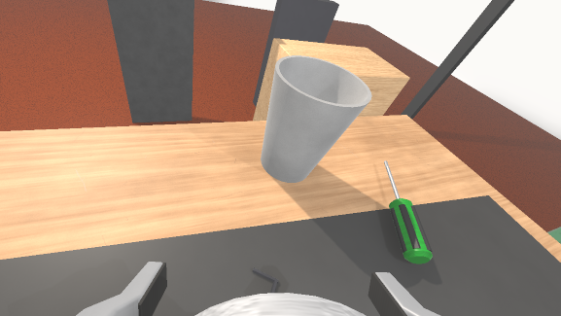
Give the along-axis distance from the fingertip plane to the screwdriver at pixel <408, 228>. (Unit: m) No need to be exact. 0.08
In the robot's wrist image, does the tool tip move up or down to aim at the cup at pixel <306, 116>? up
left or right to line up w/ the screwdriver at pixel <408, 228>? right
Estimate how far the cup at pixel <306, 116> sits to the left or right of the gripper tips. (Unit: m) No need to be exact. right by 0.03
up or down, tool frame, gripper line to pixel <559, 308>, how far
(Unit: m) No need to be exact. down by 0.08
